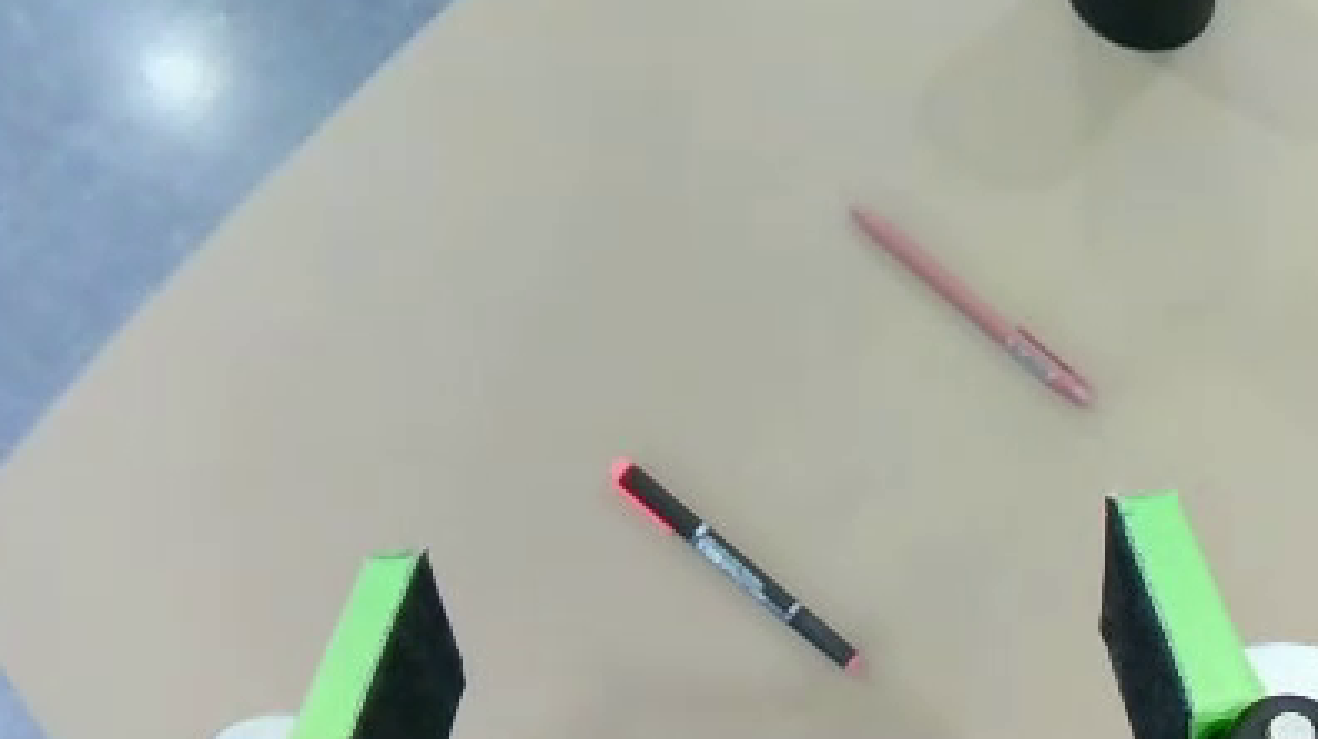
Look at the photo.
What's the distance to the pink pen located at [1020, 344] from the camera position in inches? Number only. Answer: 21.2
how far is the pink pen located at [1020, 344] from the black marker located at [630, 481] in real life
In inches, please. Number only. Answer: 7.3
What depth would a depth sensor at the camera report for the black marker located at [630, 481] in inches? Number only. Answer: 20.3
